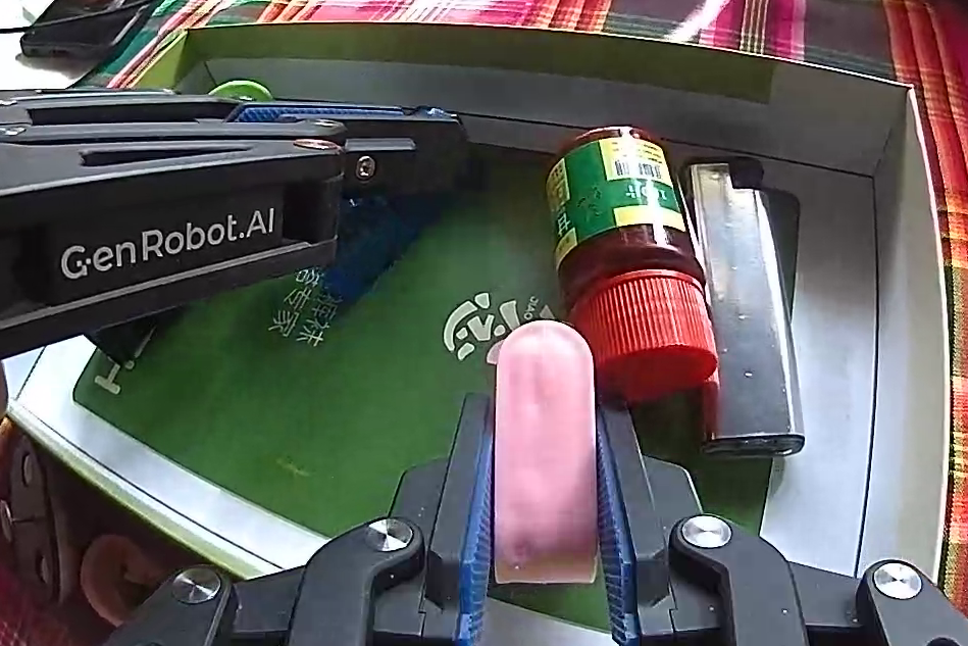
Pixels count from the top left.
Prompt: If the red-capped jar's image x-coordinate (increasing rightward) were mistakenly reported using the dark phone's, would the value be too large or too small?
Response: too small

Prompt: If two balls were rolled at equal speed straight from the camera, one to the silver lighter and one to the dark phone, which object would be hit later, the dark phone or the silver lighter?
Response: the dark phone

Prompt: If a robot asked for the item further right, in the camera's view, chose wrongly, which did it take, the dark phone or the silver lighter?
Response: the dark phone

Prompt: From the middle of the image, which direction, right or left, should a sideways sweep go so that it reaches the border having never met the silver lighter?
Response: left

